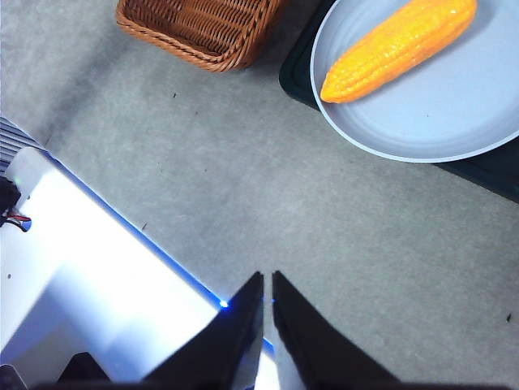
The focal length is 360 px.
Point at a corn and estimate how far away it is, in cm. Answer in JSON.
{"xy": [397, 48], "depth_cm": 29.1}
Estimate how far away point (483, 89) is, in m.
0.297
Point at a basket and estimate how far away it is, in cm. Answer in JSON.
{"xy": [199, 28], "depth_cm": 43.9}
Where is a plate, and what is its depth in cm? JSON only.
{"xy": [454, 114], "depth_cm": 30.3}
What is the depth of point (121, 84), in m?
0.483
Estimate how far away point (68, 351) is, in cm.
41.3
